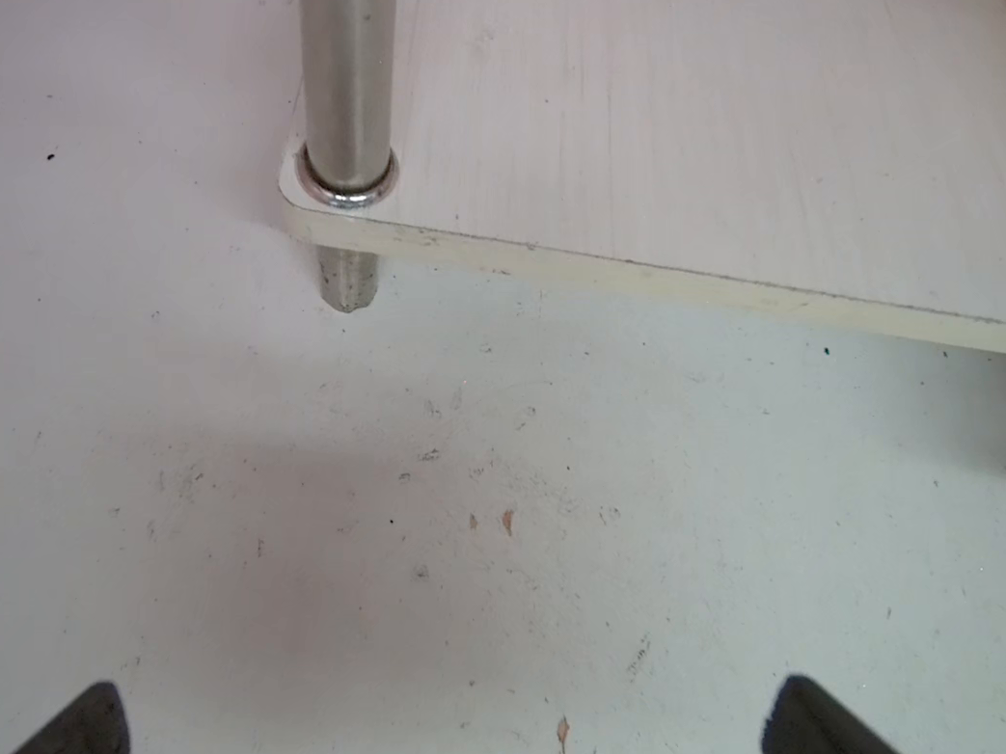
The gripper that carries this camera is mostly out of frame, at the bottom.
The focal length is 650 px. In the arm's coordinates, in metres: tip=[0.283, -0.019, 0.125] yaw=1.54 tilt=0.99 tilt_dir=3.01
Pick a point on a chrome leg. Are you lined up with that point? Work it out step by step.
Chrome leg: pixel (349, 34)
Spot straight below the gripper: (378, 739)
Error right in the picture ~ -0.021 m
Error up in the picture ~ 0.134 m
Picture right, in the arm's axes = (cos(yaw), sin(yaw)) = (cos(1.54), sin(1.54)) = (0.031, 1.000)
Picture up, in the arm's axes = (-sin(yaw), cos(yaw)) = (-1.000, 0.031)
Move = error right * picture right + error up * picture up = -0.021 * (0.031, 1.000) + 0.134 * (-1.000, 0.031) = (-0.135, -0.017) m
Goal = tip + move = (0.283, -0.019) + (-0.135, -0.017) = (0.148, -0.036) m
Distance to move = sqrt((-0.135)**2 + (-0.017)**2) = 0.136 m
Lined up (within 0.02 m)? 0.136 >= 0.02, so no
